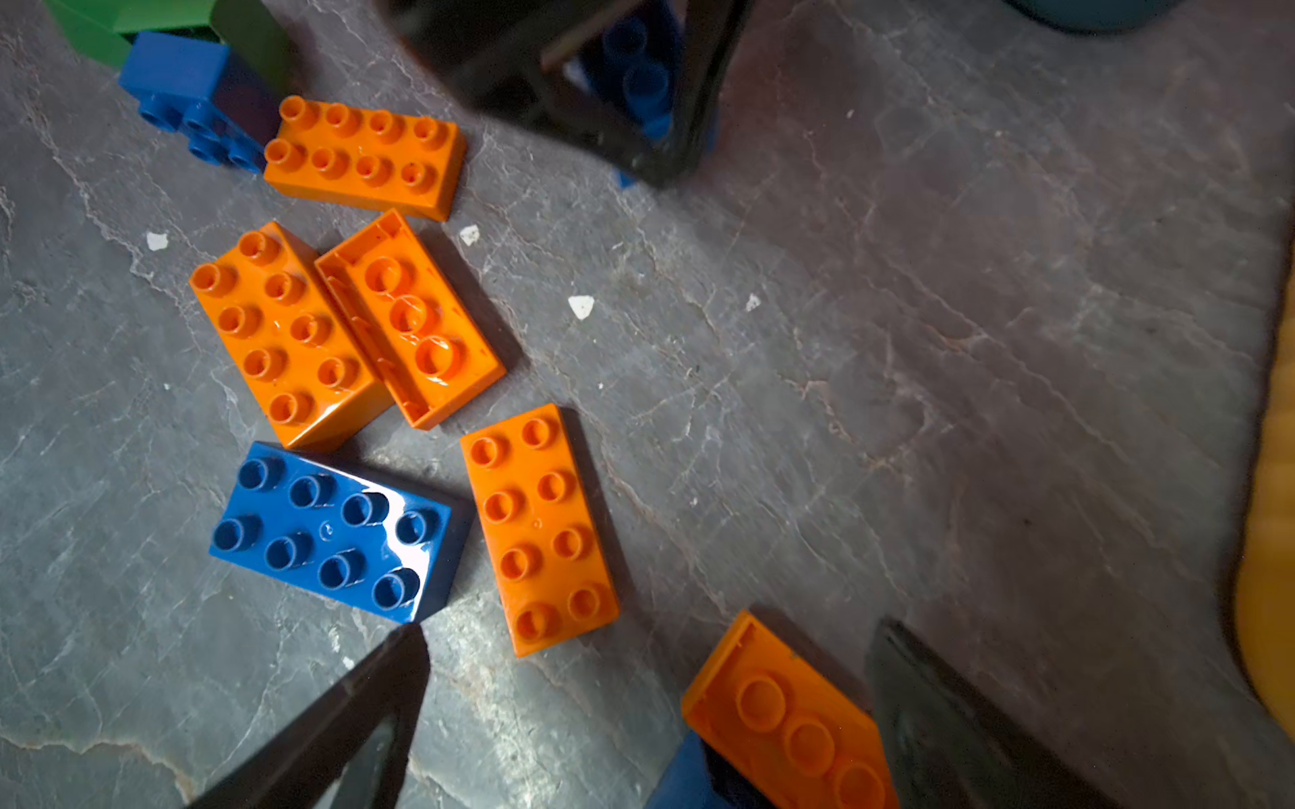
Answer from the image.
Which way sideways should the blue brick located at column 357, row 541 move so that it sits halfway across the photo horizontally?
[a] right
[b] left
a
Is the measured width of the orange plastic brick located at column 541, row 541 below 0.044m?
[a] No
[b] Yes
b
